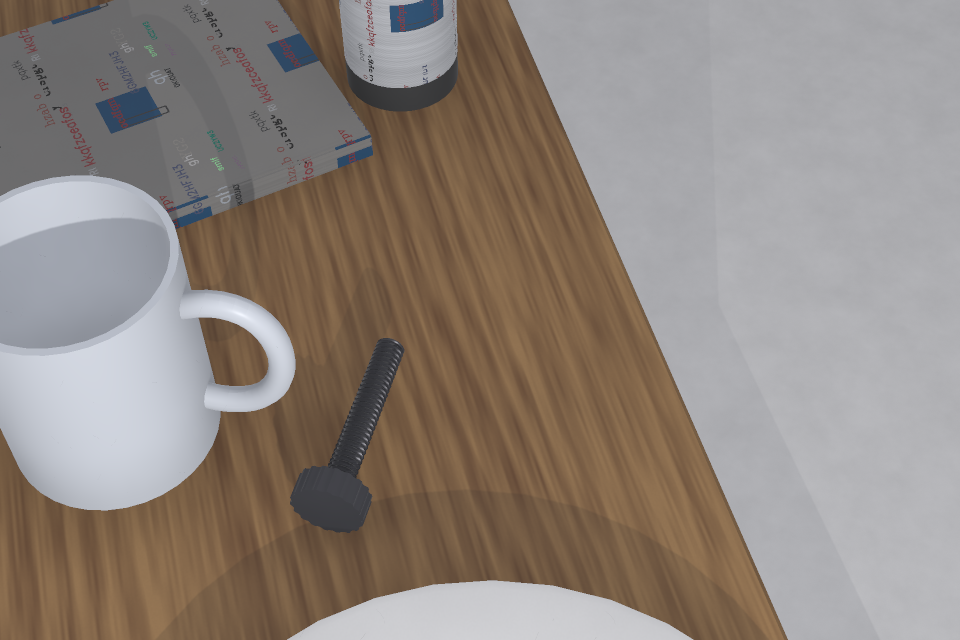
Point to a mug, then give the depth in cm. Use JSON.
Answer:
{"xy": [126, 379], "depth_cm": 49.8}

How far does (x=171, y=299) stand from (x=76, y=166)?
0.587ft

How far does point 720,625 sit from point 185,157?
1.030 feet

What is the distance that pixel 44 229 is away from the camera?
1.769 ft

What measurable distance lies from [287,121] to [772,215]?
1.291 m

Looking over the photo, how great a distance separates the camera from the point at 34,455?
1.738 feet

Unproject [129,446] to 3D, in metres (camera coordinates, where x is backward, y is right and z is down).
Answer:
(-0.525, -0.127, 0.046)

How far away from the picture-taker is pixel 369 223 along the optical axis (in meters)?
0.643

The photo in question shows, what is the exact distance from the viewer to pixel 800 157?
193.4 cm

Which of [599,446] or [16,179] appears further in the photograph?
[16,179]

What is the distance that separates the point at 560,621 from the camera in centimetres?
50.2

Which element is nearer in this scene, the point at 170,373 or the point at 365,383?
the point at 170,373

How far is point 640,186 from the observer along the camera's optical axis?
190.3cm

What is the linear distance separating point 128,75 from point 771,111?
1431mm

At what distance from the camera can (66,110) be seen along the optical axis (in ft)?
2.202

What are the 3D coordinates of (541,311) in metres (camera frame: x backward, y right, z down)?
(-0.611, 0.026, -0.004)

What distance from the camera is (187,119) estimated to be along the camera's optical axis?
2.188 feet

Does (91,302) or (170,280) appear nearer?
(170,280)
